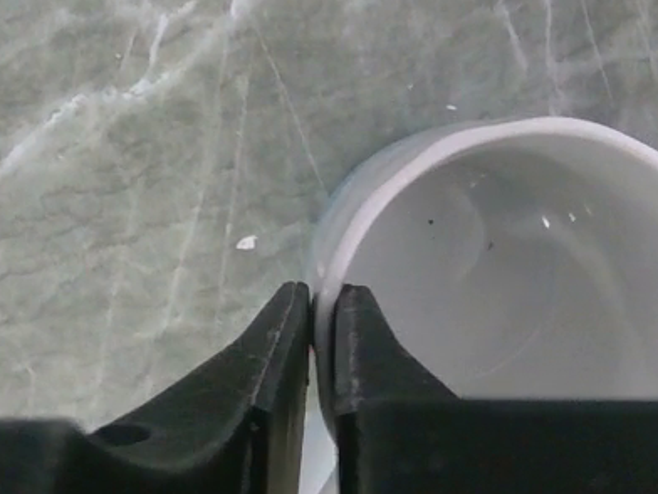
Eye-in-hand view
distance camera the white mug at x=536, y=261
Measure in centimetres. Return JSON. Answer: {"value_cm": 20.0}
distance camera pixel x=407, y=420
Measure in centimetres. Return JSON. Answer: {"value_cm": 4.0}
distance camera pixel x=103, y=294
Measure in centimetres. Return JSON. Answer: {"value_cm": 21.8}
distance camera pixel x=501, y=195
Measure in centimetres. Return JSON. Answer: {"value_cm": 20.5}
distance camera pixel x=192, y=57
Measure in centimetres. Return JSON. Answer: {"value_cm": 21.3}
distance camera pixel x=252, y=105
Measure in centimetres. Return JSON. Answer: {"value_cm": 21.7}
